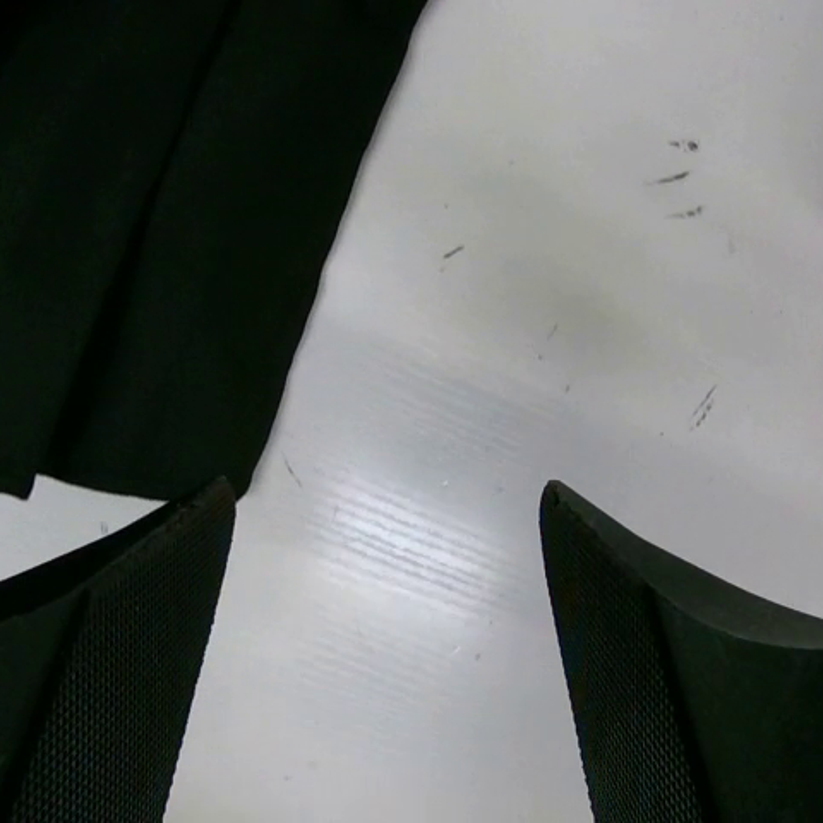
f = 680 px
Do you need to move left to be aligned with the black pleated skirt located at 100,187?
yes
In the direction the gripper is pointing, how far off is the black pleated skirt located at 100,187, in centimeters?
Around 8.7 cm to go.
